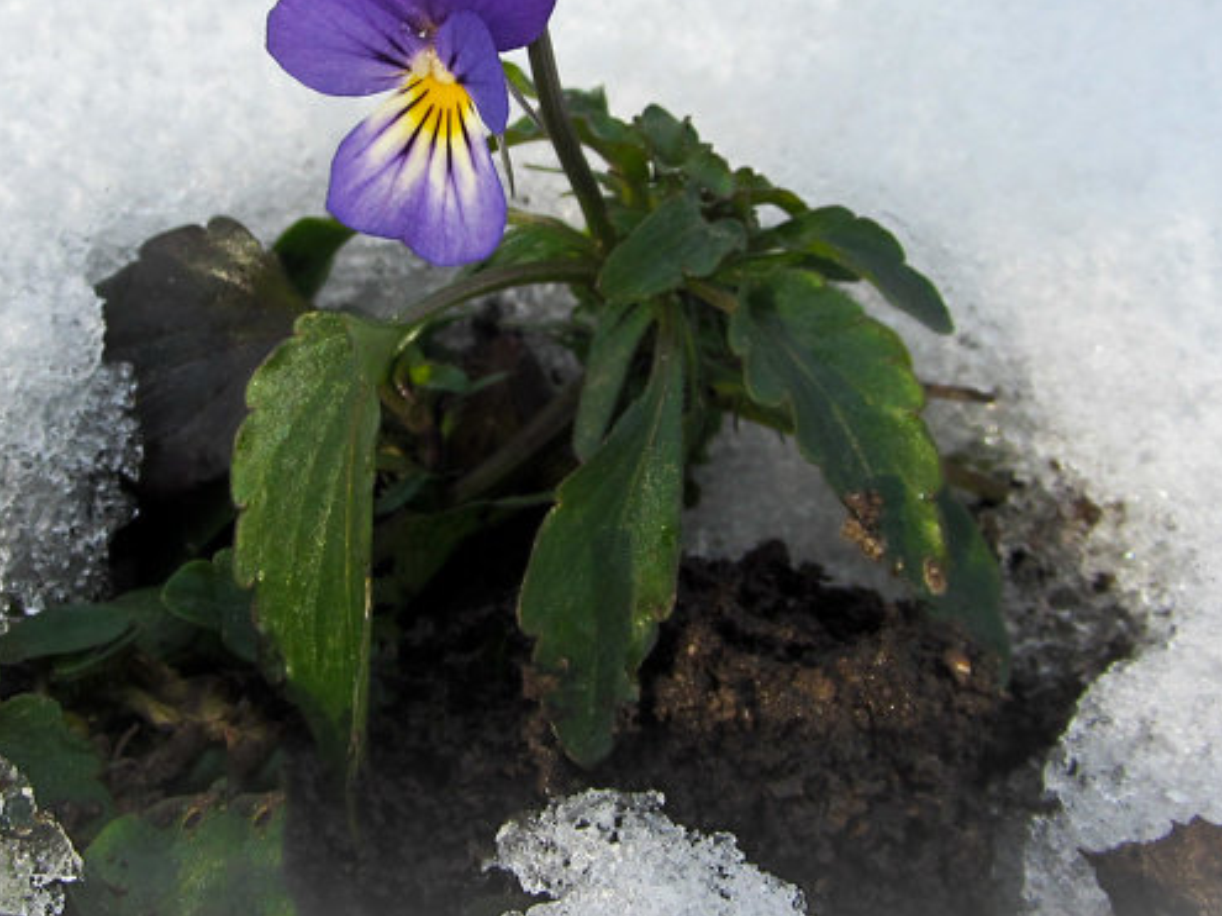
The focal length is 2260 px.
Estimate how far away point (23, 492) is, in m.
0.182
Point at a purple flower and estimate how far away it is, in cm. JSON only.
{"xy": [411, 35], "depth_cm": 16.5}
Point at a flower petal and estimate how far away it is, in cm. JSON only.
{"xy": [420, 176], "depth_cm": 16.2}
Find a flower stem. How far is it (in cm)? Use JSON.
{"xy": [566, 137], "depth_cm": 17.2}
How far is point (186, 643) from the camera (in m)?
0.182
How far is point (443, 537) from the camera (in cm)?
18.6
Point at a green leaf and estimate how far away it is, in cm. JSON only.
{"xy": [314, 514], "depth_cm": 16.5}
